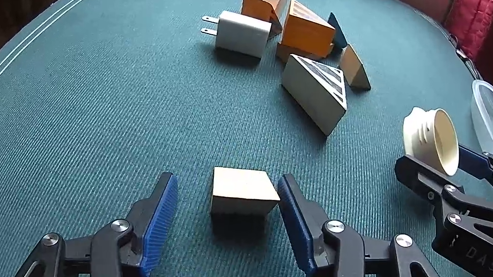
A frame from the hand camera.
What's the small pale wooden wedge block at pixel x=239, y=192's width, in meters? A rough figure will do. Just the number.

0.03

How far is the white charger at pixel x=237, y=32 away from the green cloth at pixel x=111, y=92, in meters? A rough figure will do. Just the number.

0.11

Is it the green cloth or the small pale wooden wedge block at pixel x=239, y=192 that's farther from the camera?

green cloth

